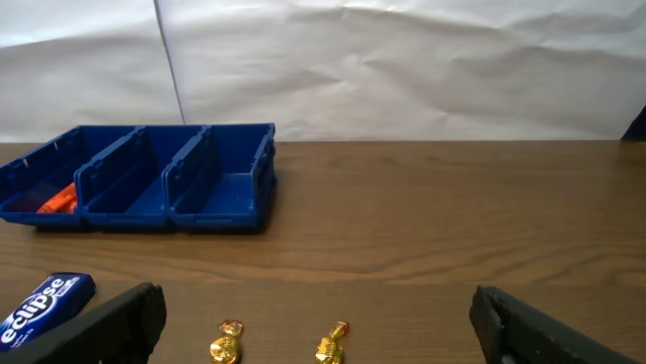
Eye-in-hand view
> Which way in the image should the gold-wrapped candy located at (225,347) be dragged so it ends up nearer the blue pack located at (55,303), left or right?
Left
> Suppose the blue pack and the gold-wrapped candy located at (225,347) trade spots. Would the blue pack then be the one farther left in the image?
No
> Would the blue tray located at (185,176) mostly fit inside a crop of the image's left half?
Yes
